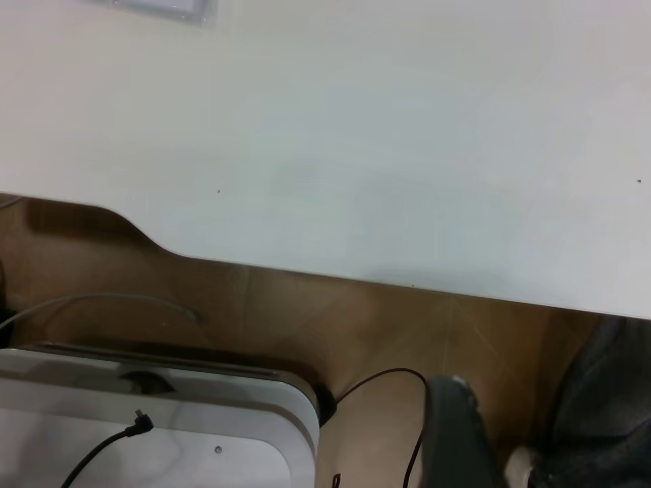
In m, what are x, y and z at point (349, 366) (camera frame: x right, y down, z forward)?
(0.063, 0.250, 1.316)

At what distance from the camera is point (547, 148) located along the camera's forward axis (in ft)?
1.350

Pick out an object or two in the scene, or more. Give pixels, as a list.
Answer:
- bag [167,9]

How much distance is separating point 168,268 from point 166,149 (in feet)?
3.081

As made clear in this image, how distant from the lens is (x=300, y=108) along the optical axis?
0.413 meters

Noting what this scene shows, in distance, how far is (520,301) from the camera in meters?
0.414

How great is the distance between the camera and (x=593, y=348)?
3.435 ft

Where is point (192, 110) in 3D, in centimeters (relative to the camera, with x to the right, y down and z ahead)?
(-8.5, -9.3, 41.4)

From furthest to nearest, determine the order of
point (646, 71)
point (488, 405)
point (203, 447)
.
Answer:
1. point (488, 405)
2. point (203, 447)
3. point (646, 71)

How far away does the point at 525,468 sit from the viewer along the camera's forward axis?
118.4 centimetres

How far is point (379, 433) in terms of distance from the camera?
131.7 cm

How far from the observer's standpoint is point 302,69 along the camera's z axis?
1.355 ft

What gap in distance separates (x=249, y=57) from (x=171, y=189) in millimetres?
102

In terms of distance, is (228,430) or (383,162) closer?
(383,162)

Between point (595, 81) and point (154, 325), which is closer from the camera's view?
point (595, 81)

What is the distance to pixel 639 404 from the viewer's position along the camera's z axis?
0.901m

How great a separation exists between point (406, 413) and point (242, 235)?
997mm

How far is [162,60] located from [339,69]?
4.63 inches
